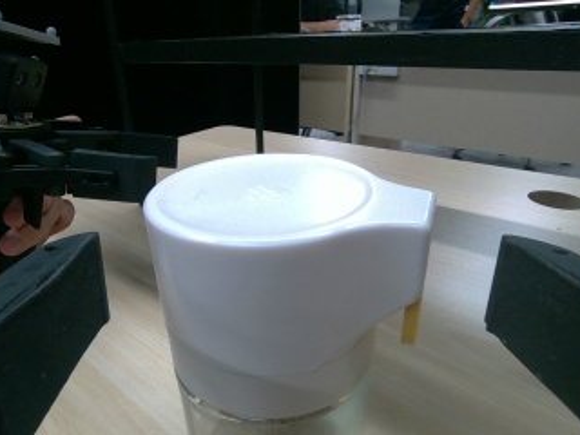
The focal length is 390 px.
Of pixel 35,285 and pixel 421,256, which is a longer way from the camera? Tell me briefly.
pixel 421,256

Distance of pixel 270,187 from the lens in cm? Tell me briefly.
Roughly 9.9 centimeters.

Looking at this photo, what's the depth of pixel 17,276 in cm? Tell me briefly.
Looks like 6.5 centimeters.

